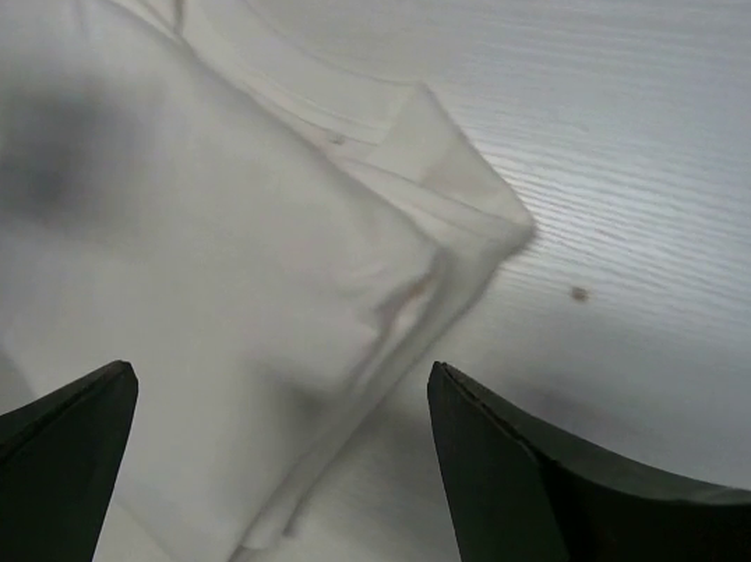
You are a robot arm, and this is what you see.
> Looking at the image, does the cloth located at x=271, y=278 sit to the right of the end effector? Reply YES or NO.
NO
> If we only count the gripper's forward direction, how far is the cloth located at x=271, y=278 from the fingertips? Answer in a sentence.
Looking down the gripper's axis, the fingertips are behind the cloth located at x=271, y=278 by 4 inches.
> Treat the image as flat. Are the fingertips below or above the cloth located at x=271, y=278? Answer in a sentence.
In the image, the fingertips are below the cloth located at x=271, y=278.
